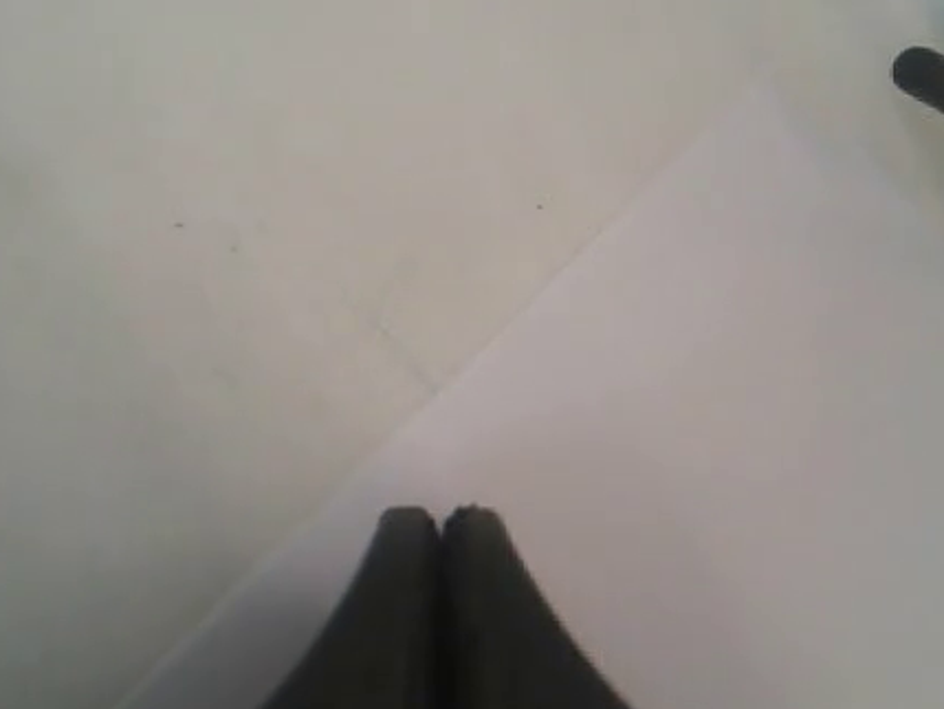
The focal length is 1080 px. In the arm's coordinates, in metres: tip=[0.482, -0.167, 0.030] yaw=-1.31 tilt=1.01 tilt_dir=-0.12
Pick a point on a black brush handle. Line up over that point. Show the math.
Black brush handle: at (929, 75)
Spot straight below the gripper: (419, 599)
Gap right in the picture: about 0.104 m
Gap up in the picture: about 0.113 m
Picture right, in the arm's axes = (cos(yaw), sin(yaw)) = (cos(-1.31), sin(-1.31)) = (0.258, -0.966)
Picture up, in the arm's axes = (-sin(yaw), cos(yaw)) = (0.966, 0.258)
Move = gap right * picture right + gap up * picture up = 0.104 * (0.258, -0.966) + 0.113 * (0.966, 0.258) = (0.136, -0.071) m
Target = tip + move = (0.482, -0.167) + (0.136, -0.071) = (0.618, -0.238) m
Length of the move = sqrt(0.136^2 + (-0.071)^2) = 0.153 m
Lined up before moving (within 0.02 m)? 0.153 >= 0.02, so no
